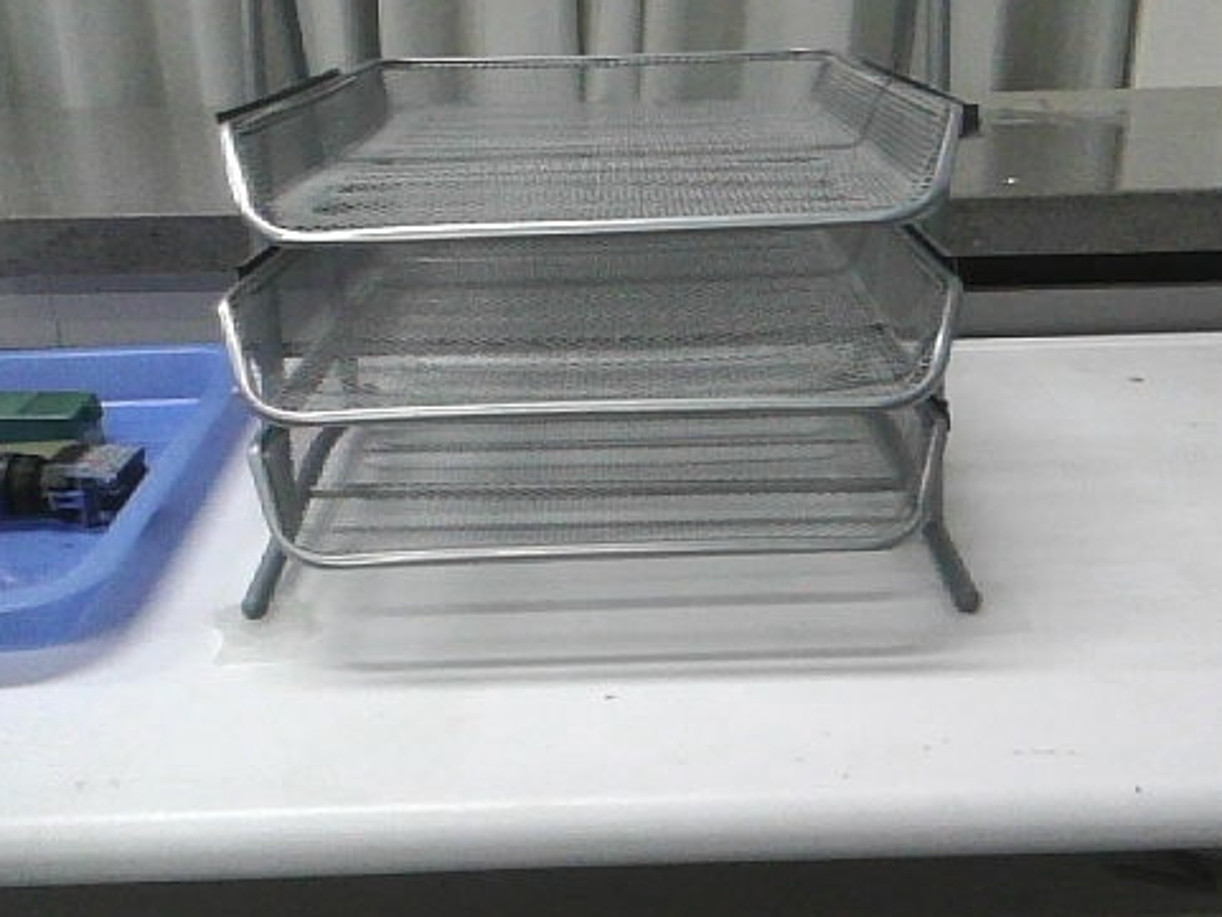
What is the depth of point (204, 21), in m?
1.35
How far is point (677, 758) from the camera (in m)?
0.41
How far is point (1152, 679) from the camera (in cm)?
45.0
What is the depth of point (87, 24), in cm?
133.8
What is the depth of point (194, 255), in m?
0.80
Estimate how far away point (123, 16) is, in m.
1.36
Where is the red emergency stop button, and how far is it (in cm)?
(74, 483), 57.1 cm
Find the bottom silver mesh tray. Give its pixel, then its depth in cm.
(311, 501), 48.9 cm
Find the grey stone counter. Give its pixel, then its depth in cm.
(1096, 174), 140.6 cm
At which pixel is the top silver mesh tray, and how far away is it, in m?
(567, 118), 0.715 m
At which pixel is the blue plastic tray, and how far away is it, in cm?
(26, 588), 53.7 cm
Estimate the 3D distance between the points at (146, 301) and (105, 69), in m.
0.69
